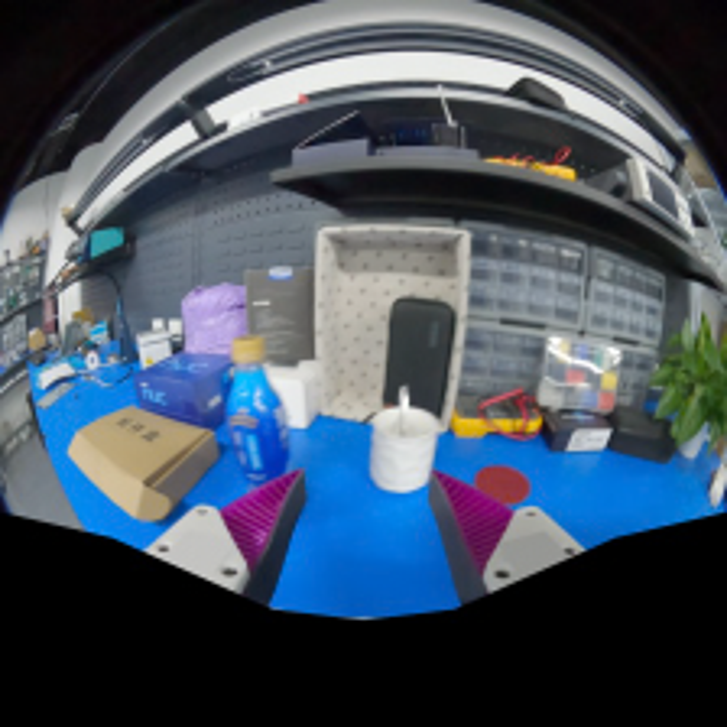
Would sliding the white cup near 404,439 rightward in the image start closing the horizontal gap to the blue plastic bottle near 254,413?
no
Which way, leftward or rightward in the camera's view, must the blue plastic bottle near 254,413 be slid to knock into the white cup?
rightward
